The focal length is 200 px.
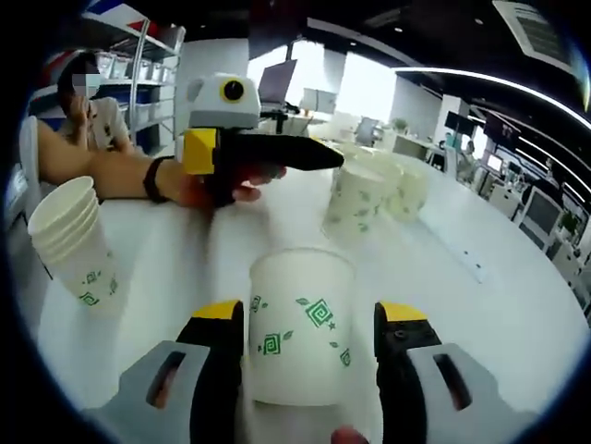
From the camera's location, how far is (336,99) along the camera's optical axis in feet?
13.249

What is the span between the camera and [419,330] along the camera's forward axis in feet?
0.211

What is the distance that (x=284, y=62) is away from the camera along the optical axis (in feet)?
2.265

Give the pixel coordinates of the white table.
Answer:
(480, 314)

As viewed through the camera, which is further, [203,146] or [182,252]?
[182,252]

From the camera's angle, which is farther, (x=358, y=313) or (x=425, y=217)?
(x=425, y=217)

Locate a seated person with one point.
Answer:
[88, 111]

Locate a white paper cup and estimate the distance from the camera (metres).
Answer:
(300,324), 0.081 metres

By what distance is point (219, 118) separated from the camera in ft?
0.578

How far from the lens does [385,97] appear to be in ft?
14.459

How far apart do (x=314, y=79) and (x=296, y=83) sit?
0.446 meters

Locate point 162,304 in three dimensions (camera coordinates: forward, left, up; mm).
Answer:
(121, 123, -77)

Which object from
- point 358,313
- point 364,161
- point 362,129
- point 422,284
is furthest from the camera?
point 362,129

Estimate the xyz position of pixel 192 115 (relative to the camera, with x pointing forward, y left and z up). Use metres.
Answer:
(0.160, 0.118, 0.104)

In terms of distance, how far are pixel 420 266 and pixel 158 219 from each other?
1.150ft

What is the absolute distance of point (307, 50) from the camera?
3393 millimetres

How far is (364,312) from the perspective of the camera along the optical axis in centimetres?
15.4

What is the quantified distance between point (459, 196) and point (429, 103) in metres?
6.468

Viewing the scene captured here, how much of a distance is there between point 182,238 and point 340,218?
7.38 inches

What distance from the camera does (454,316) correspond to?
144 mm
